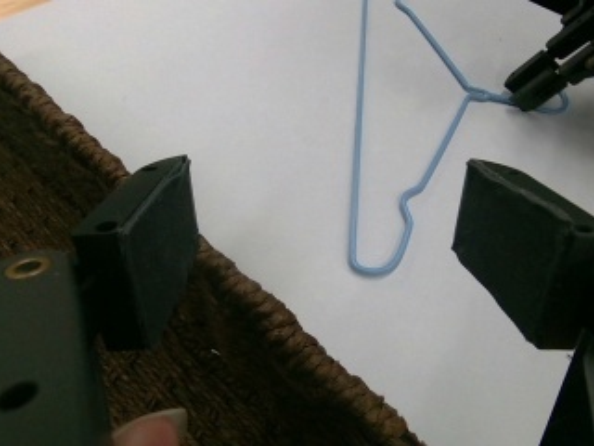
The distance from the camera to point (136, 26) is 362 mm.
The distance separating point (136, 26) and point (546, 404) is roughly 420 mm.
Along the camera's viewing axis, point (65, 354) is 56 mm out.
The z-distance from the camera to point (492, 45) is 412 mm.
